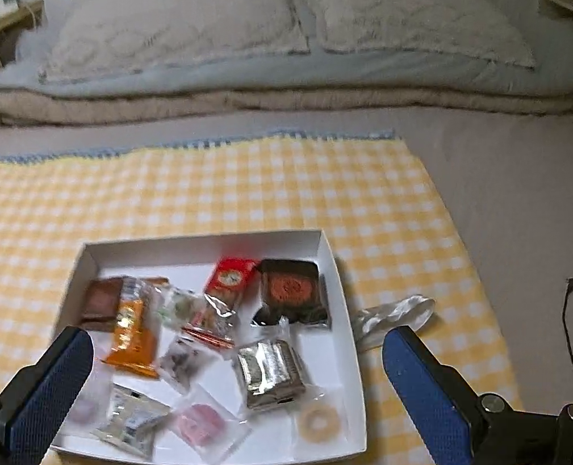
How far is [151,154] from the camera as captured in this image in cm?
61.5

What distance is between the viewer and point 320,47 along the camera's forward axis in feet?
2.519

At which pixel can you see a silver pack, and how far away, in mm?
(272, 369), 320 mm

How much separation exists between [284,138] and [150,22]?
1.736 feet

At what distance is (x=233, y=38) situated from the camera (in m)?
0.766

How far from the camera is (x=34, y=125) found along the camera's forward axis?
0.735 metres

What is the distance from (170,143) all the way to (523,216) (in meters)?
0.692

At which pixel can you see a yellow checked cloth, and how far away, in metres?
[15, 218], 0.494 metres

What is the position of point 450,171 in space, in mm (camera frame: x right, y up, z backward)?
(315, 113, -611)

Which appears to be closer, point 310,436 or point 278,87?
point 310,436

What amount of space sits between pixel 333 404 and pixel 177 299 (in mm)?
214

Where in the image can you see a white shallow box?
[348, 309]

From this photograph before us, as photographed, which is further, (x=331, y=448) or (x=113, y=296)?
(x=113, y=296)

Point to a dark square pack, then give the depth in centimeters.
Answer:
(292,289), 39.5 centimeters

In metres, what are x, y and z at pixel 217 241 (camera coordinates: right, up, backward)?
(-0.085, -0.011, -0.432)

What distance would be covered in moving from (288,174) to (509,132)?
2.027 ft

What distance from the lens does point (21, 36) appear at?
78.0cm

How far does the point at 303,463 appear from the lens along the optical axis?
268 millimetres

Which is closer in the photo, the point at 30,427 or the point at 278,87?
the point at 30,427

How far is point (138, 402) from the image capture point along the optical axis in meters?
0.301

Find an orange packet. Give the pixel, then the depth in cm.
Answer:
[129,332], 34.7 cm

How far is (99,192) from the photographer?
21.58 inches

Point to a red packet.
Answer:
(232, 281)
